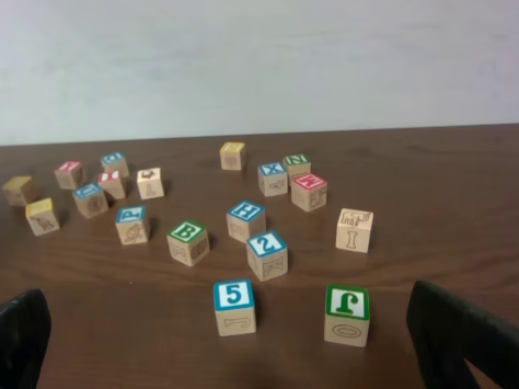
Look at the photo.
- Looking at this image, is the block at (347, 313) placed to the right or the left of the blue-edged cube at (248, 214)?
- Right.
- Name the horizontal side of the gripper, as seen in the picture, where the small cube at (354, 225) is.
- Right.
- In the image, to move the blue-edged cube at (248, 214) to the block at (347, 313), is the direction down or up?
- Down.
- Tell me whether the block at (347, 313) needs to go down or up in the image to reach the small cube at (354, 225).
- Up.
